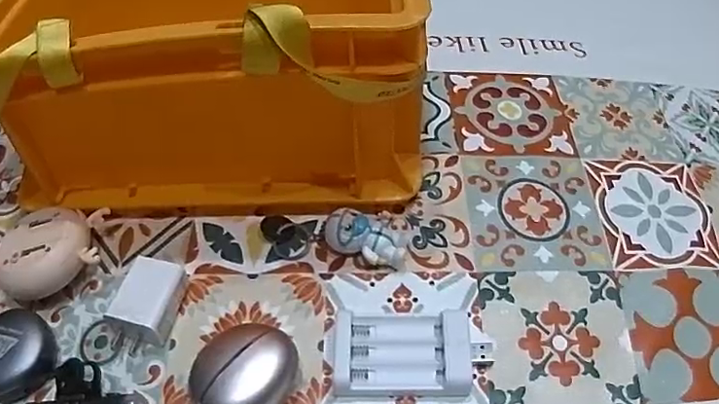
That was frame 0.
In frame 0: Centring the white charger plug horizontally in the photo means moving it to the right.
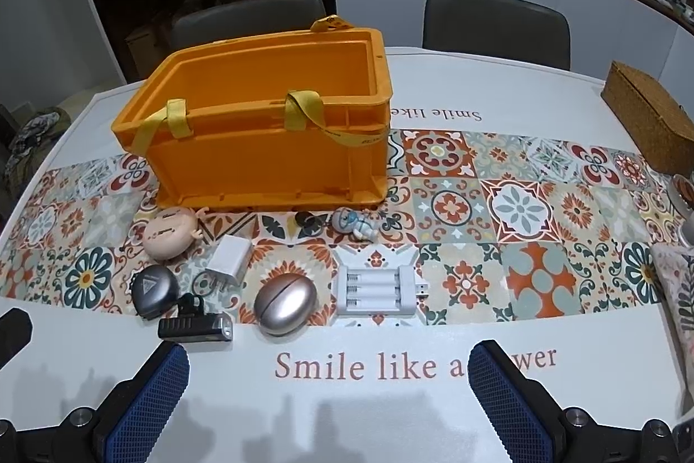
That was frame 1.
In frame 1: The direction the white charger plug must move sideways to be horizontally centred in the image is right.
